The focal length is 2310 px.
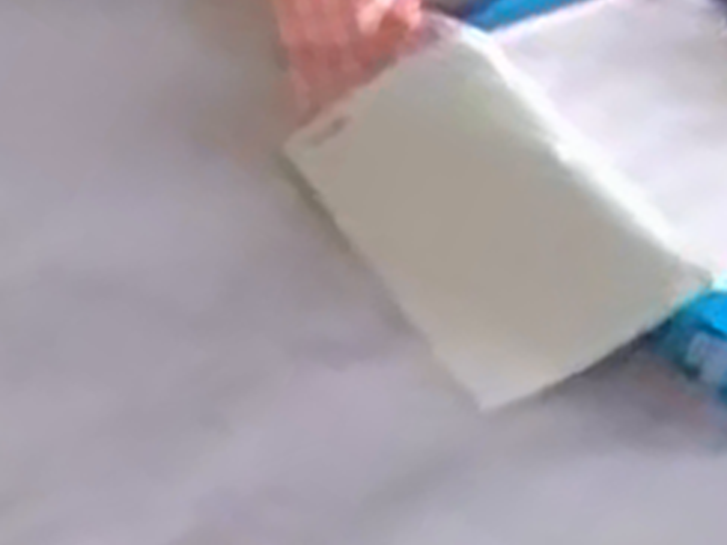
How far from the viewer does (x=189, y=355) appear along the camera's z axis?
3.850 feet

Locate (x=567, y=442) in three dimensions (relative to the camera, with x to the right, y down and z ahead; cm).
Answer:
(10.0, 8.5, 117.0)

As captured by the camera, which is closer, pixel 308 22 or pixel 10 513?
pixel 10 513

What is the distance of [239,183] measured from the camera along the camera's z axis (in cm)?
124.6

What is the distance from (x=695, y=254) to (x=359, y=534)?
0.793 feet

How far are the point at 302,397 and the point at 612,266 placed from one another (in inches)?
7.08

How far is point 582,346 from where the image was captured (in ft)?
3.912

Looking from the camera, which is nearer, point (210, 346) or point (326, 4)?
point (210, 346)

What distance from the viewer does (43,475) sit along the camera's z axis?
1.100 meters

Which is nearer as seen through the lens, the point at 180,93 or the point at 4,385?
the point at 4,385

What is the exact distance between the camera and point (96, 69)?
129.3cm

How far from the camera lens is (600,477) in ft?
3.800

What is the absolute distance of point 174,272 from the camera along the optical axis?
1201 mm

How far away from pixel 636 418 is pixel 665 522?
78 mm

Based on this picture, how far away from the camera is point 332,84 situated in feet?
4.265

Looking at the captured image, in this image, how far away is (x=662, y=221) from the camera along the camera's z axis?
1230mm

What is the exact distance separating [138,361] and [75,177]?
0.127 metres

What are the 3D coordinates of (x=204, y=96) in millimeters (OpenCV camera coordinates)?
(-88, -98, 1293)

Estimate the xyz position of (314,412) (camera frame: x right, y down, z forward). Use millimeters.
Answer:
(-24, 69, 1156)

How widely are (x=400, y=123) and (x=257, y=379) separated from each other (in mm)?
183

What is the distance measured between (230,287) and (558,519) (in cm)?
20.7
